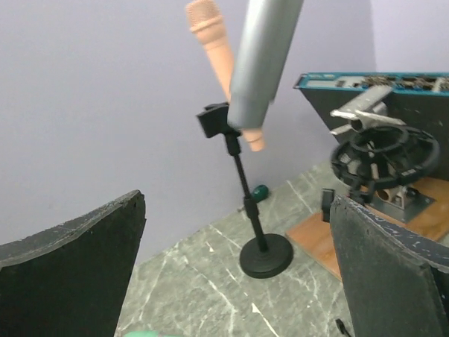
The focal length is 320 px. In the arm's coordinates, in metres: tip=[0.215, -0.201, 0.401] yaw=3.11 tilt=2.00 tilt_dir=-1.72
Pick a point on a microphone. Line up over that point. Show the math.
Microphone: at (204, 16)
Where the gripper would land: below the image
Gap right in the image ≈ -0.040 m
Gap up in the image ≈ 0.340 m
Image right, in the arm's axes = (cos(yaw), sin(yaw)) = (cos(3.11), sin(3.11)) = (-1.000, 0.032)
Image up, in the arm's axes = (-sin(yaw), cos(yaw)) = (-0.032, -1.000)
Move = gap right · image right + gap up · image up = -0.040 · (-1.000, 0.032) + 0.340 · (-0.032, -1.000) = (0.029, -0.341) m
New position = tip + move = (0.215, -0.201) + (0.029, -0.341) = (0.244, -0.542) m
Distance to move = √(0.029² + (-0.341)²) = 0.342 m
Lined up to begin with (within 0.02 m)? 0.342 ≥ 0.02, so no
